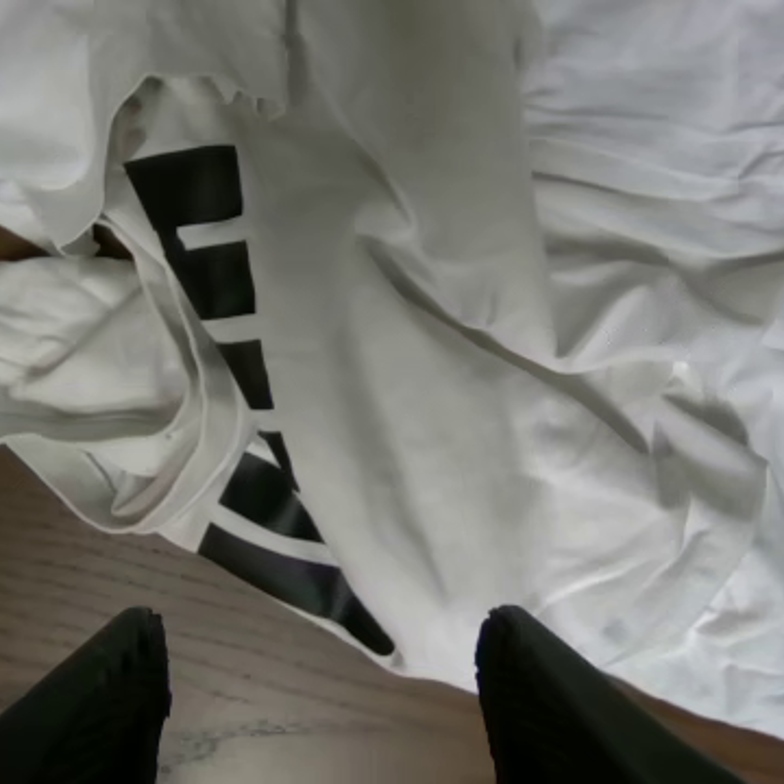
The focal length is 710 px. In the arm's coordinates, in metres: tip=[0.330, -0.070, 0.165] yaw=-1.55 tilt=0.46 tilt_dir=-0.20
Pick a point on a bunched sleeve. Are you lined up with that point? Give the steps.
Bunched sleeve: pixel (38, 360)
Going straight down, the gripper lands at: (273, 483)
Gap right in the image ≈ -0.081 m
Gap up in the image ≈ 0.043 m
Image right, in the arm's axes = (cos(yaw), sin(yaw)) = (cos(-1.55), sin(-1.55)) = (0.021, -1.000)
Image up, in the arm's axes = (-sin(yaw), cos(yaw)) = (1.000, 0.021)
Move = gap right × image right + gap up × image up = -0.081 × (0.021, -1.000) + 0.043 × (1.000, 0.021) = (0.041, 0.082) m
New position = tip + move = (0.330, -0.070) + (0.041, 0.082) = (0.371, 0.012) m
Distance to move = √(0.041² + 0.082²) = 0.092 m
Lined up (within 0.02 m)? 0.092 ≥ 0.02, so no
